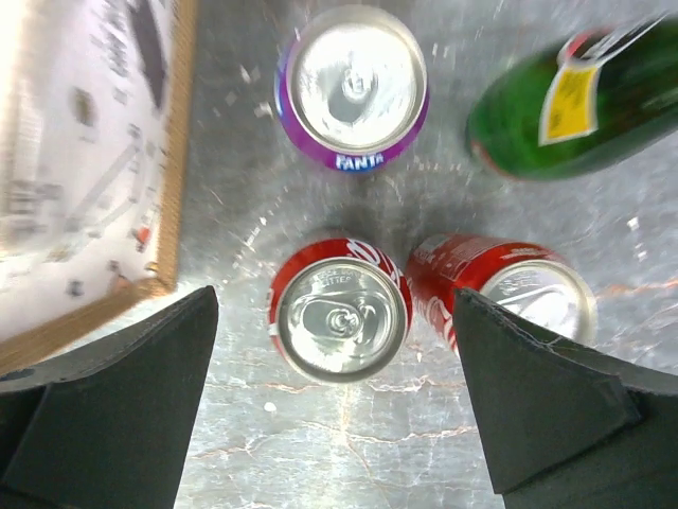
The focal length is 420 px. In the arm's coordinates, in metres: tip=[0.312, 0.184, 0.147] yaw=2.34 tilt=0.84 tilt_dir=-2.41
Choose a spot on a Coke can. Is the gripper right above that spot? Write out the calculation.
Coke can: at (340, 299)
Spot straight below the gripper: (332, 295)
Offset right in the picture ≈ 0.004 m
Offset up in the picture ≈ -0.002 m
Picture right, in the arm's axes = (cos(yaw), sin(yaw)) = (cos(2.34), sin(2.34)) = (-0.696, 0.718)
Picture up, in the arm's axes = (-sin(yaw), cos(yaw)) = (-0.718, -0.696)
Move = offset right * picture right + offset up * picture up = 0.004 * (-0.696, 0.718) + (-0.002) * (-0.718, -0.696) = (-0.001, 0.004) m
Target = tip + move = (0.312, 0.184) + (-0.001, 0.004) = (0.311, 0.188) m
Distance to move = sqrt((-0.001)^2 + 0.004^2) = 0.004 m
Lined up (within 0.02 m)? 0.004 < 0.02, so yes
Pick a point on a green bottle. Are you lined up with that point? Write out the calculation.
Green bottle: at (591, 100)
Spot straight below the gripper: (332, 295)
Offset right in the picture ≈ 0.098 m
Offset up in the picture ≈ 0.076 m
Picture right, in the arm's axes = (cos(yaw), sin(yaw)) = (cos(2.34), sin(2.34)) = (-0.696, 0.718)
Picture up, in the arm's axes = (-sin(yaw), cos(yaw)) = (-0.718, -0.696)
Move = offset right * picture right + offset up * picture up = 0.098 * (-0.696, 0.718) + 0.076 * (-0.718, -0.696) = (-0.123, 0.017) m
Target = tip + move = (0.312, 0.184) + (-0.123, 0.017) = (0.189, 0.201) m
Distance to move = sqrt((-0.123)^2 + 0.017^2) = 0.124 m
Lined up (within 0.02 m)? 0.124 >= 0.02, so no
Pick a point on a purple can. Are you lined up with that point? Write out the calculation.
Purple can: at (352, 90)
Spot straight below the gripper: (332, 295)
Offset right in the picture ≈ 0.007 m
Offset up in the picture ≈ 0.079 m
Picture right, in the arm's axes = (cos(yaw), sin(yaw)) = (cos(2.34), sin(2.34)) = (-0.696, 0.718)
Picture up, in the arm's axes = (-sin(yaw), cos(yaw)) = (-0.718, -0.696)
Move = offset right * picture right + offset up * picture up = 0.007 * (-0.696, 0.718) + 0.079 * (-0.718, -0.696) = (-0.062, -0.050) m
Target = tip + move = (0.312, 0.184) + (-0.062, -0.050) = (0.250, 0.134) m
Distance to move = sqrt((-0.062)^2 + (-0.050)^2) = 0.080 m
Lined up (within 0.02 m)? 0.080 >= 0.02, so no
